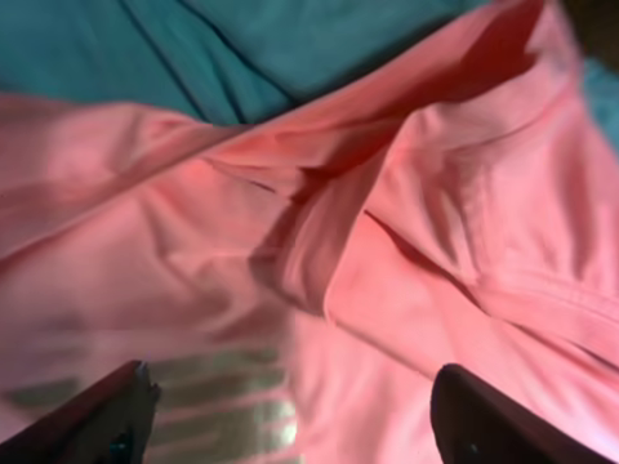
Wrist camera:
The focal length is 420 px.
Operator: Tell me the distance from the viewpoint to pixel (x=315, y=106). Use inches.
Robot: It's 5.5 inches away.
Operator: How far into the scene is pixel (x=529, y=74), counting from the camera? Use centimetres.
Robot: Around 12.4 centimetres.
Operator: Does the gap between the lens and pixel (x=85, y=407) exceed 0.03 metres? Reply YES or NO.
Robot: YES
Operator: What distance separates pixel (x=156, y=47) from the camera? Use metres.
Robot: 0.150 metres or so.
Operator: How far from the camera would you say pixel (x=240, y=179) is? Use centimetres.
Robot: I'd say 14.7 centimetres.
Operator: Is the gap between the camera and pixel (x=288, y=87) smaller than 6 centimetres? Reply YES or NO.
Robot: NO
